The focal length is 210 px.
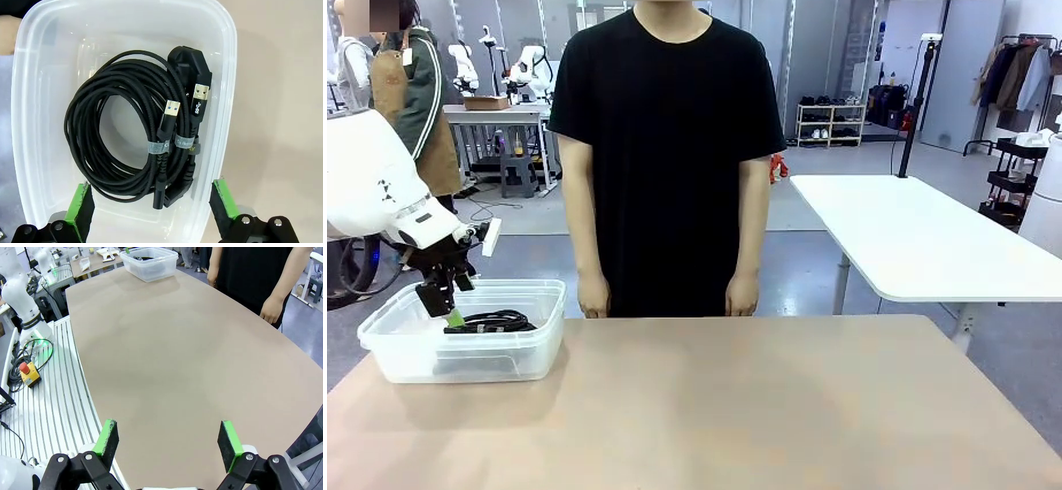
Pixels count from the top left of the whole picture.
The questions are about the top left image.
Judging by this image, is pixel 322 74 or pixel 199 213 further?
pixel 322 74

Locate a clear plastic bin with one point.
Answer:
(36, 98)

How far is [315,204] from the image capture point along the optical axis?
0.272m

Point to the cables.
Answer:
(136, 135)

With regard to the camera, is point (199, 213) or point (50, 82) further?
point (50, 82)

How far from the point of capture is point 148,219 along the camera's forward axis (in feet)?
1.036

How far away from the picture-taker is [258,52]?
9.78 inches

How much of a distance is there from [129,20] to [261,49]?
6.70 inches

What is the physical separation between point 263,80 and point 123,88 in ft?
0.586

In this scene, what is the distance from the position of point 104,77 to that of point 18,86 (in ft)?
0.314

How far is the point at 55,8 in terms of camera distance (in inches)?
6.70

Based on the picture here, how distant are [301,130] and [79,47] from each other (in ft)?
1.082

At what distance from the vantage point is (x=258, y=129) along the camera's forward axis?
0.876 feet

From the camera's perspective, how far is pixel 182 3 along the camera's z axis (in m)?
0.151

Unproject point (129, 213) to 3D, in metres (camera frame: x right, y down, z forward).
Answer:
(-0.050, 0.147, 0.316)

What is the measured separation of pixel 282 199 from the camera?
279 mm

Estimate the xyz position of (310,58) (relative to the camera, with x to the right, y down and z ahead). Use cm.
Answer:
(20.6, -8.8, 23.7)

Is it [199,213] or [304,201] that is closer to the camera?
[199,213]

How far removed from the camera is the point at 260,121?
0.869ft
